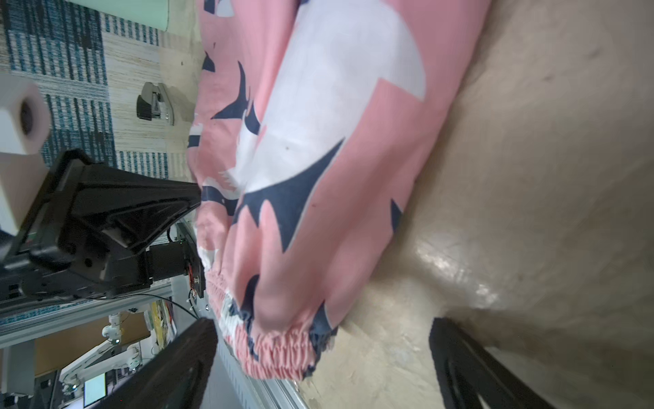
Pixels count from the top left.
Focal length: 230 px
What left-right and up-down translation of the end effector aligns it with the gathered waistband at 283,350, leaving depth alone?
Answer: 0.018 metres left; 0.010 metres down
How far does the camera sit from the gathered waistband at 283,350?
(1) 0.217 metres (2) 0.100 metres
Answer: 2
